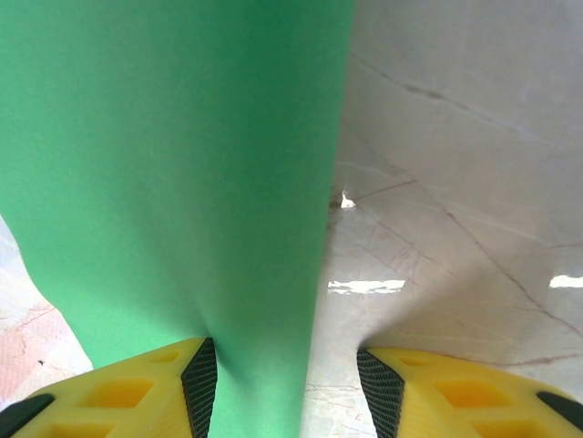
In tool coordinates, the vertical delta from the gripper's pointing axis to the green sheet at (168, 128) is 6.0 cm up.
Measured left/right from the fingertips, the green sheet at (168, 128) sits 2.1 cm left.
